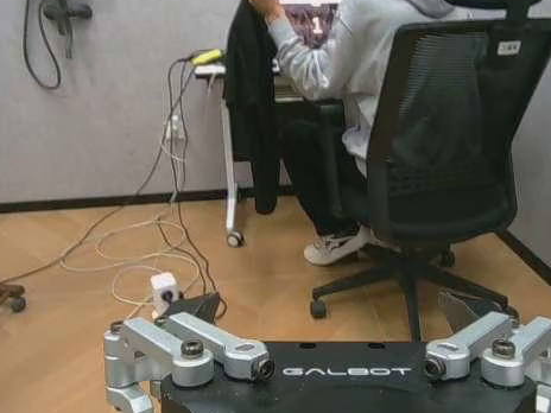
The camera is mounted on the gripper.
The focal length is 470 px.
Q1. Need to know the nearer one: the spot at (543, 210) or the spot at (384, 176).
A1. spot at (384, 176)

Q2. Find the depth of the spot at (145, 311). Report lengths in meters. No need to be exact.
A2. 1.6

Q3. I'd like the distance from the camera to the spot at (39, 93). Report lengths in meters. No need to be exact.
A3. 2.2

